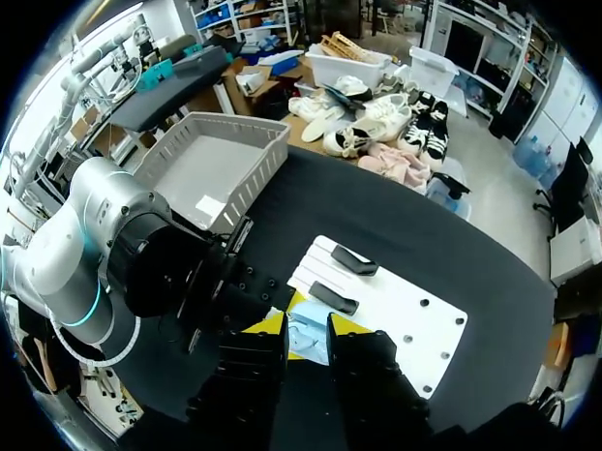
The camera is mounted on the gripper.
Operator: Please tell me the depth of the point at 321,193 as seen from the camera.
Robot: 368 millimetres.
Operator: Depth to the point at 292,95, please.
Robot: 1571 millimetres.
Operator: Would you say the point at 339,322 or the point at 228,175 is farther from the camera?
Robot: The point at 228,175.
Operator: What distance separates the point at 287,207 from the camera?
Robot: 362 millimetres.
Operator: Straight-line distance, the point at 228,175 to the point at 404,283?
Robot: 397 millimetres.
